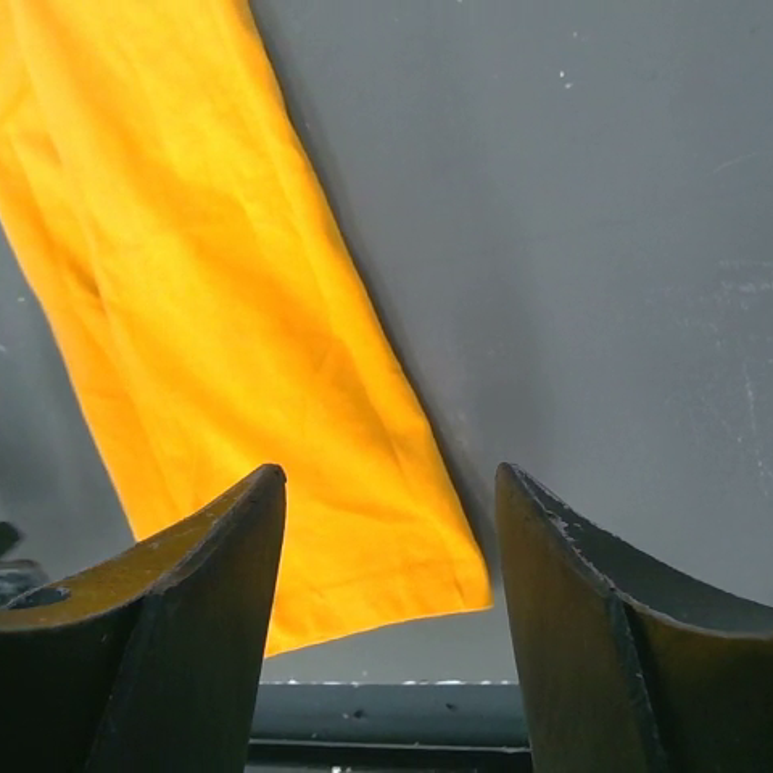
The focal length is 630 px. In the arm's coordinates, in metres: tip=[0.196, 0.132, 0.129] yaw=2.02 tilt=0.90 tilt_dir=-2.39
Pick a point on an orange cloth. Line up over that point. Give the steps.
Orange cloth: pixel (144, 169)
Spot straight below the gripper: (490, 433)
Gap right in the image ≈ -0.163 m
Gap up in the image ≈ 0.118 m
Image right, in the arm's axes = (cos(yaw), sin(yaw)) = (cos(2.02), sin(2.02)) = (-0.434, 0.901)
Image up, in the arm's axes = (-sin(yaw), cos(yaw)) = (-0.901, -0.434)
Move = gap right × image right + gap up × image up = -0.163 × (-0.434, 0.901) + 0.118 × (-0.901, -0.434) = (-0.036, -0.198) m
New position = tip + move = (0.196, 0.132) + (-0.036, -0.198) = (0.160, -0.066) m
Distance to move = √((-0.036)² + (-0.198)²) = 0.201 m
Lined up before moving (within 0.02 m)? 0.201 ≥ 0.02, so no
